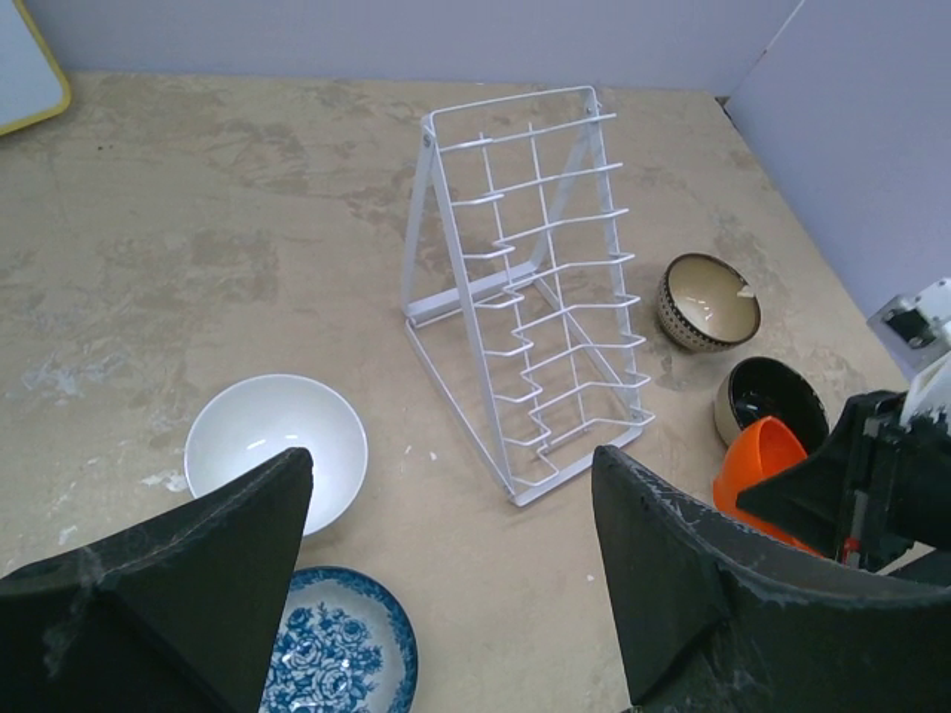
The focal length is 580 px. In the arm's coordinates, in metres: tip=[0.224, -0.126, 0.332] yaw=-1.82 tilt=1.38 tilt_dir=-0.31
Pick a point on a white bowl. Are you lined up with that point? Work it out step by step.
White bowl: pixel (269, 415)
Going straight down, the gripper lands at: (342, 613)
Offset right in the image: about -0.069 m
Offset up in the image: about 0.127 m
Image right, in the arm's axes = (cos(yaw), sin(yaw)) = (cos(-1.82), sin(-1.82)) = (-0.247, -0.969)
Image up, in the arm's axes = (-sin(yaw), cos(yaw)) = (0.969, -0.247)
Move = offset right * image right + offset up * image up = -0.069 * (-0.247, -0.969) + 0.127 * (0.969, -0.247) = (0.140, 0.035) m
Goal = tip + move = (0.224, -0.126) + (0.140, 0.035) = (0.364, -0.091) m
Length of the move = sqrt(0.140^2 + 0.035^2) = 0.144 m
Lined up (within 0.02 m)? 0.144 >= 0.02, so no
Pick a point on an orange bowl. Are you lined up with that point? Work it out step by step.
Orange bowl: pixel (754, 446)
Going straight down, the gripper lands at: (342, 613)
Offset right in the image: about 0.278 m
Offset up in the image: about 0.109 m
Image right, in the arm's axes = (cos(yaw), sin(yaw)) = (cos(-1.82), sin(-1.82)) = (-0.247, -0.969)
Image up, in the arm's axes = (-sin(yaw), cos(yaw)) = (0.969, -0.247)
Move = offset right * image right + offset up * image up = 0.278 * (-0.247, -0.969) + 0.109 * (0.969, -0.247) = (0.037, -0.296) m
Goal = tip + move = (0.224, -0.126) + (0.037, -0.296) = (0.261, -0.422) m
Length of the move = sqrt(0.037^2 + (-0.296)^2) = 0.298 m
Lined up (within 0.02 m)? 0.298 >= 0.02, so no
